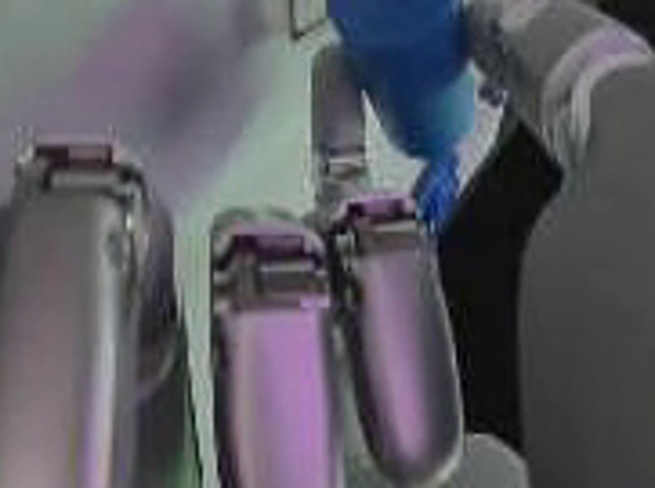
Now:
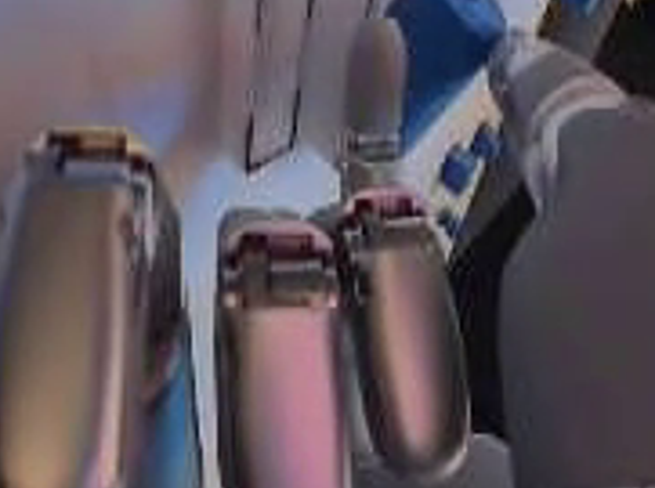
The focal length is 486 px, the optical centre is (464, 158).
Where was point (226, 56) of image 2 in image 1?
out of view
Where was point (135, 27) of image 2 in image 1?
out of view
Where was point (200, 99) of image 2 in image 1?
out of view
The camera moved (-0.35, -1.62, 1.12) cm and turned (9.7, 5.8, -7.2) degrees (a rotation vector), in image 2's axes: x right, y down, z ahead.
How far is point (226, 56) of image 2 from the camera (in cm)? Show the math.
In image 1: out of view, so can't triangulate
Estimated depth: about 12.1 cm
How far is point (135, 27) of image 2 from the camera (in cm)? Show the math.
In image 1: out of view, so can't triangulate
Estimated depth: about 9.2 cm
